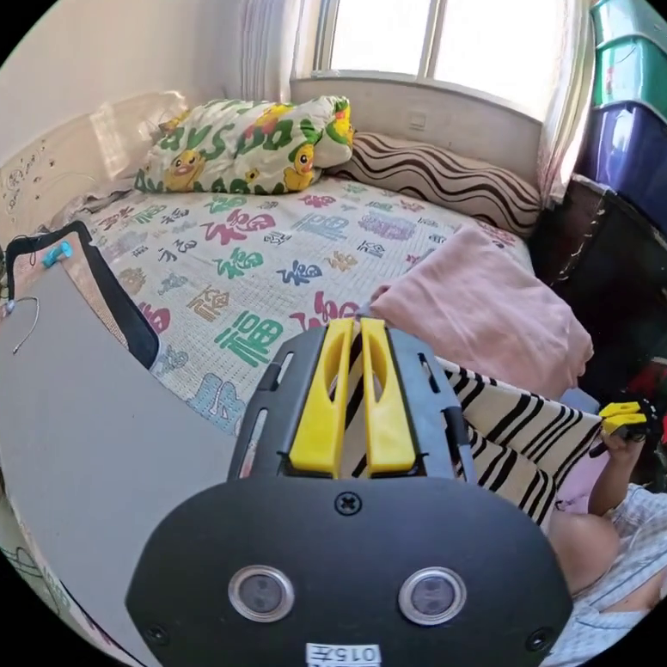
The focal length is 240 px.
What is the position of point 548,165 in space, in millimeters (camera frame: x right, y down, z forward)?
(1155, -892, 748)

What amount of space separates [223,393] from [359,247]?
22.76 inches

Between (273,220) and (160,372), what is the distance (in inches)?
26.28

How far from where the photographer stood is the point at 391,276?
0.64m

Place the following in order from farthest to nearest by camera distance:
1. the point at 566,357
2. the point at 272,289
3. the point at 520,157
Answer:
the point at 520,157, the point at 272,289, the point at 566,357

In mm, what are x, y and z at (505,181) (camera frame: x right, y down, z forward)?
(924, -810, 916)

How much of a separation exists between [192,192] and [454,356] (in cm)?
146.5

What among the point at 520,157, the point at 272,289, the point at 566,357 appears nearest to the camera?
the point at 566,357

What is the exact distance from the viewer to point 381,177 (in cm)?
117.1

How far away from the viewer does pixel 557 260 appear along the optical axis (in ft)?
2.54

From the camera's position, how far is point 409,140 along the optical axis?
1241mm

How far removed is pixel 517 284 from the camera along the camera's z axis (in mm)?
452

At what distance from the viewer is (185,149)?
976 mm

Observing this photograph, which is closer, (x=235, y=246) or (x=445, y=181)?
(x=235, y=246)

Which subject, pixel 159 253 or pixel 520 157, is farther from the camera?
pixel 520 157

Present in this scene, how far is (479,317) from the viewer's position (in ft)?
1.33

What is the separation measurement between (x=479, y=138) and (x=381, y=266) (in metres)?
1.34

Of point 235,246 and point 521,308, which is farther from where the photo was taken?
point 235,246

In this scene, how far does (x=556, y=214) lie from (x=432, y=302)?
4.154 ft

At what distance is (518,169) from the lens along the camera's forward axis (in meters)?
0.98

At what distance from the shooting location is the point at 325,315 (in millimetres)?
543

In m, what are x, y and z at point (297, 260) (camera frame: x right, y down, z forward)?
(-0.105, -0.209, 0.669)

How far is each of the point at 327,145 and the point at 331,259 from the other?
817 mm
